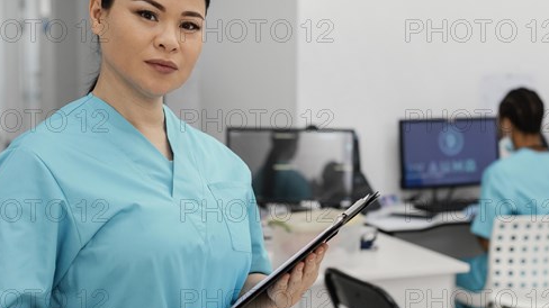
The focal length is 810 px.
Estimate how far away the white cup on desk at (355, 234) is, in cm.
288.8
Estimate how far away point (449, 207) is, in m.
4.04
